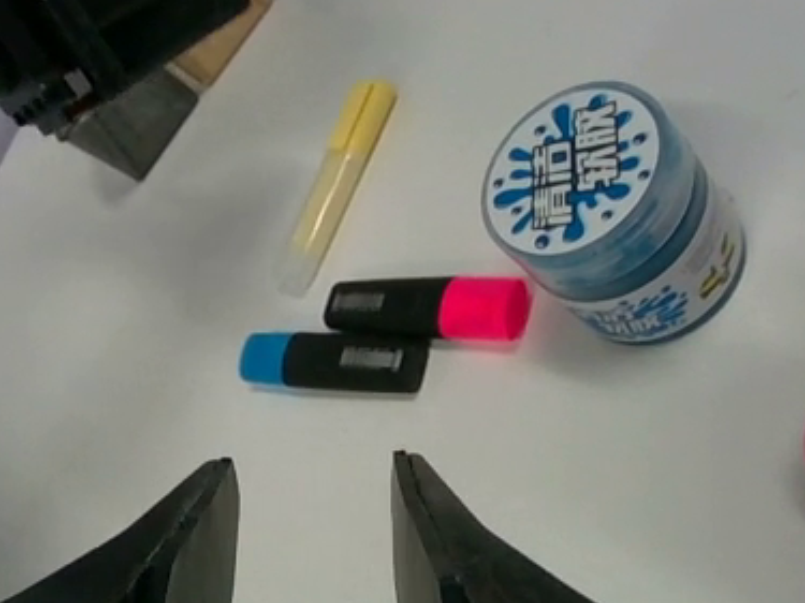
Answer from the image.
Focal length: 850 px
Please work out how wide the pink-and-black marker at column 475, row 310 is. (in cm) Just the number.

2.5

Can you tell how far the pink-and-black marker at column 475, row 310 is from the camera? (in cm) Just the number.

33.6

